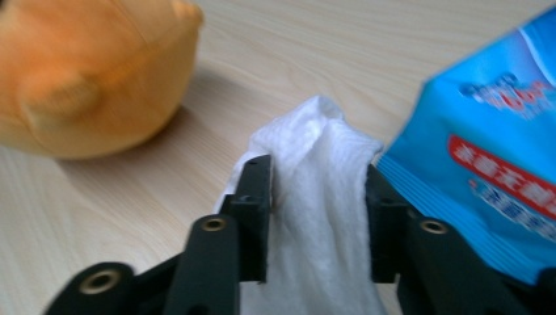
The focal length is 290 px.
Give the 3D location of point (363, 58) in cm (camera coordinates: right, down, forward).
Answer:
(7.1, -8.1, 23.4)

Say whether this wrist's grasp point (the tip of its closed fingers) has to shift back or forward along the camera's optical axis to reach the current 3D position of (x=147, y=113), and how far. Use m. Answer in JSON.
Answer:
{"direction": "forward", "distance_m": 0.057}

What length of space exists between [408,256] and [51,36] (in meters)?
0.166

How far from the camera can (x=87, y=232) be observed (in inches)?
6.34

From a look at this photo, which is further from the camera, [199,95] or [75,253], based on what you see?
[199,95]

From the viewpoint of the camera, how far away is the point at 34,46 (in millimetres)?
126

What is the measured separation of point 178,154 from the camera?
7.52 inches

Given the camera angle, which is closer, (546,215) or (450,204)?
(546,215)

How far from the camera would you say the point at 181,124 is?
210 mm

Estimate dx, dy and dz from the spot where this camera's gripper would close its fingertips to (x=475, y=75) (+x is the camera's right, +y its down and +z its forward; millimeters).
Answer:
(78, -43, 12)

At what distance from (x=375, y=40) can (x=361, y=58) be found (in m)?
0.031

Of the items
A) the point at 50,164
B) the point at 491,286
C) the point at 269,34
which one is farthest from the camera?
the point at 269,34

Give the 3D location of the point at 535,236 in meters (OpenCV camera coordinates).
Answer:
(0.086, 0.027, 0.095)

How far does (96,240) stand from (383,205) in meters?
0.157

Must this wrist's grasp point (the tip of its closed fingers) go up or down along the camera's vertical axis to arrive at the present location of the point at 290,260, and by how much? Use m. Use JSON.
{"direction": "down", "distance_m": 0.023}

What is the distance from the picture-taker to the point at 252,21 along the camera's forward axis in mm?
297

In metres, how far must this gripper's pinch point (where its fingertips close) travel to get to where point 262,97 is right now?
0.119

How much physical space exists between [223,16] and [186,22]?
16.4 cm

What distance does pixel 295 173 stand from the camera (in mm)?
84

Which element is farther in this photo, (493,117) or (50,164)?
(50,164)

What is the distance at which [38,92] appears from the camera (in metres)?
0.124

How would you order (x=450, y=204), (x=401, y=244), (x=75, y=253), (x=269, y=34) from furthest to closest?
(x=269, y=34)
(x=75, y=253)
(x=450, y=204)
(x=401, y=244)

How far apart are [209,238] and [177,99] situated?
0.148 m

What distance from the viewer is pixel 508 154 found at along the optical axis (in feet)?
0.316

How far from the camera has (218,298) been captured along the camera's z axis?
0.047 m

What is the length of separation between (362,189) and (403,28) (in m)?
0.236

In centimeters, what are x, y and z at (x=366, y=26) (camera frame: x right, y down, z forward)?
(8.3, -12.2, 26.5)
